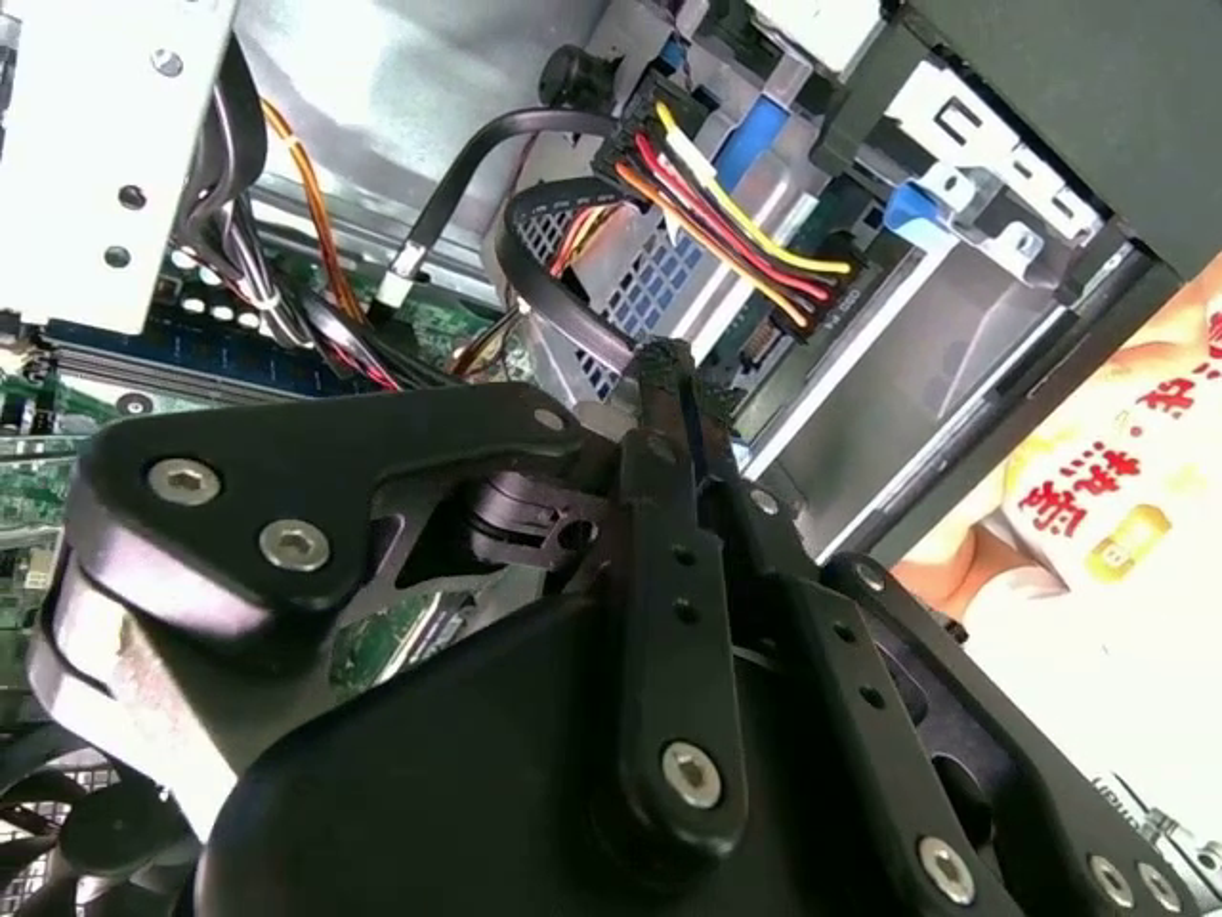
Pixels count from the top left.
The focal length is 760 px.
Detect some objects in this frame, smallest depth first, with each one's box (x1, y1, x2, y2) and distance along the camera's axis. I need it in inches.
1. multicolored wire bundle: [615, 101, 853, 336], 6.3 in
2. black power connector: [592, 71, 712, 185], 6.4 in
3. multicolored wire bundle: [262, 99, 453, 392], 9.2 in
4. orange wire: [262, 99, 365, 321], 9.6 in
5. green circuit board: [277, 252, 533, 380], 12.2 in

